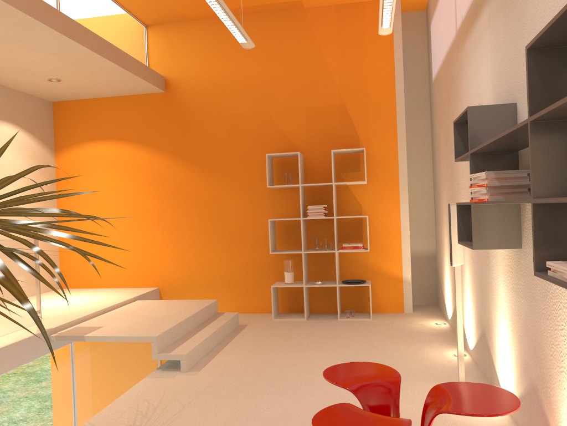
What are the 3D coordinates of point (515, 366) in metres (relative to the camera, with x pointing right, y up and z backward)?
(1.36, -0.90, -2.87)

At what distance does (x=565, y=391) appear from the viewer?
2128 mm

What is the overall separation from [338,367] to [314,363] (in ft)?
5.20

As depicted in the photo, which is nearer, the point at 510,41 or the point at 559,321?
the point at 559,321

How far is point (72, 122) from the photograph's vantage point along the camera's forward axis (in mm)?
6772

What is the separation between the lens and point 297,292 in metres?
6.25

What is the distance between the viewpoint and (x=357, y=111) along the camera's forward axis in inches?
240

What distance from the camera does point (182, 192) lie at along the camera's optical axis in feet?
21.3

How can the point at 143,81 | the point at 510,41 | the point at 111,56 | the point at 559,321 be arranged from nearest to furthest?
1. the point at 559,321
2. the point at 510,41
3. the point at 111,56
4. the point at 143,81

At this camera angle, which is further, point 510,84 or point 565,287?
point 510,84

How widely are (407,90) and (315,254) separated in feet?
8.10

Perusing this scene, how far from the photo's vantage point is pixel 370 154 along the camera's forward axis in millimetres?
6070

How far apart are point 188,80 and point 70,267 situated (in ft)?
9.99

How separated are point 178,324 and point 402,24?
473 centimetres

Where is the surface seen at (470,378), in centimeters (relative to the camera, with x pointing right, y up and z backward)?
(141, -124, -369)

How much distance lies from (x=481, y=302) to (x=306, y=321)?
97.4 inches

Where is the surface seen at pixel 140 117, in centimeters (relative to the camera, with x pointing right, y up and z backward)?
(-191, 128, -659)

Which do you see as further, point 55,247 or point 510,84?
point 55,247

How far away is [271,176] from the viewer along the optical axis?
612cm

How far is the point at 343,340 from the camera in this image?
16.1 feet

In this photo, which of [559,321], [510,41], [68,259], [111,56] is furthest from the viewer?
[68,259]

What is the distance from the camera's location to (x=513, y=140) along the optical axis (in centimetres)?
218

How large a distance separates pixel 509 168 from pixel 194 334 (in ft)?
10.8
